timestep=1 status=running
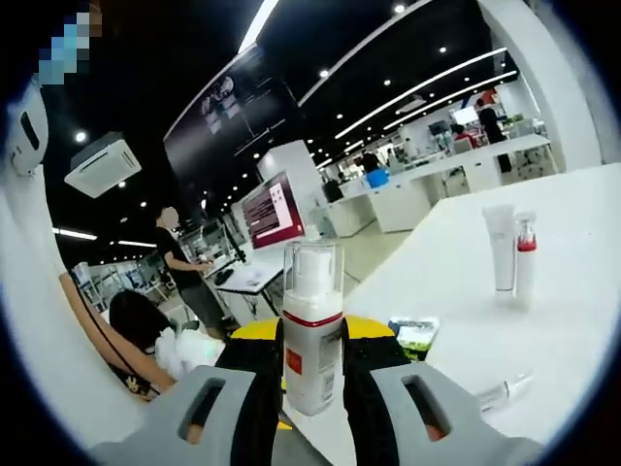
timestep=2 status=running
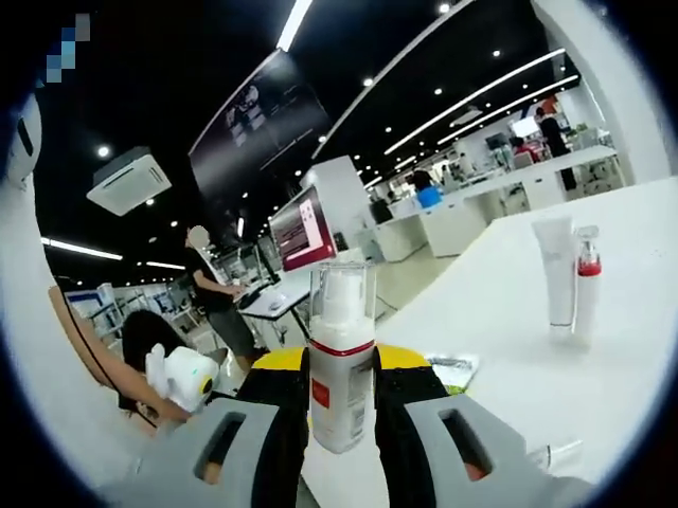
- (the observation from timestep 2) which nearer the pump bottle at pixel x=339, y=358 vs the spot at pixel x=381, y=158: The pump bottle at pixel x=339, y=358.
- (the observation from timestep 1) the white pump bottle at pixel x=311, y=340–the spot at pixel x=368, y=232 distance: 376cm.
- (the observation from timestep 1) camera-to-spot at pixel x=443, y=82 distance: 344cm.
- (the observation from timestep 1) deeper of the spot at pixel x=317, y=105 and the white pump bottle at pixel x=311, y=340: The spot at pixel x=317, y=105.
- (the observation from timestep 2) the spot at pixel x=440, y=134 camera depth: 472cm.
